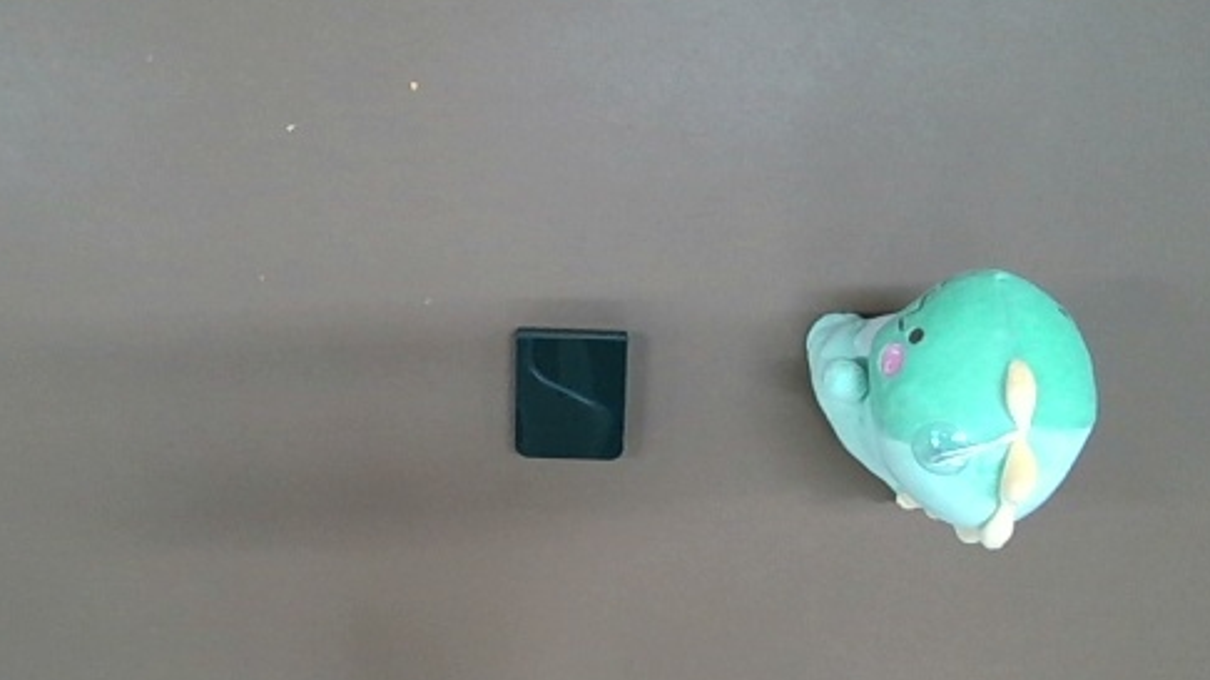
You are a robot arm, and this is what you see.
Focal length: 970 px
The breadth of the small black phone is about 72 mm.
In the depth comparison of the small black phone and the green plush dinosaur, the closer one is the green plush dinosaur.
